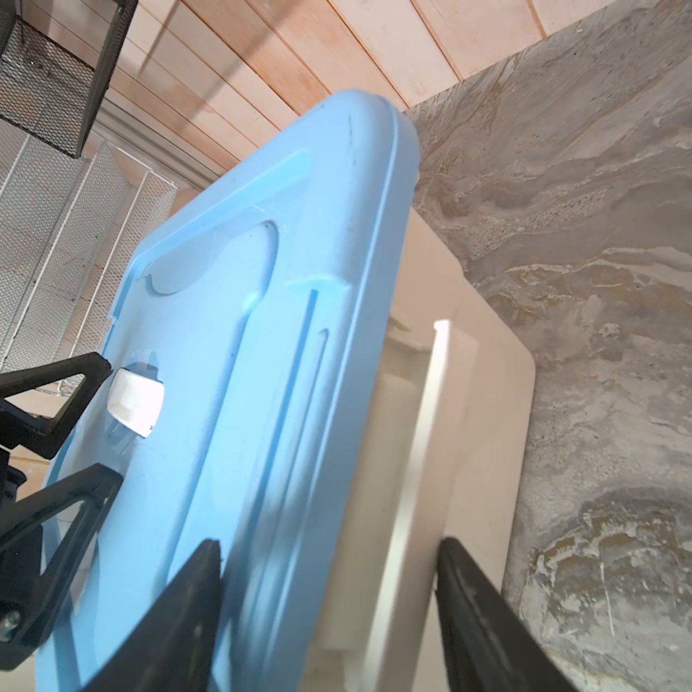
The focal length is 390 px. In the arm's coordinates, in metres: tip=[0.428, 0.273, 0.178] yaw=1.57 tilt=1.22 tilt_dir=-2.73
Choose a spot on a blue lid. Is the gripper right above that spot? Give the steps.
Blue lid: at (256, 294)
Going straight down, the gripper lands at: (323, 559)
Error right in the image ≈ -0.018 m
Error up in the image ≈ 0.081 m
Image right, in the arm's axes = (cos(yaw), sin(yaw)) = (cos(1.57), sin(1.57)) = (0.001, 1.000)
Image up, in the arm's axes = (-sin(yaw), cos(yaw)) = (-1.000, 0.001)
Move = error right * image right + error up * image up = -0.018 * (0.001, 1.000) + 0.081 * (-1.000, 0.001) = (-0.081, -0.018) m
Target = tip + move = (0.428, 0.273) + (-0.081, -0.018) = (0.347, 0.255) m
Length of the move = sqrt((-0.081)^2 + (-0.018)^2) = 0.083 m
Lined up (within 0.02 m)? 0.083 >= 0.02, so no
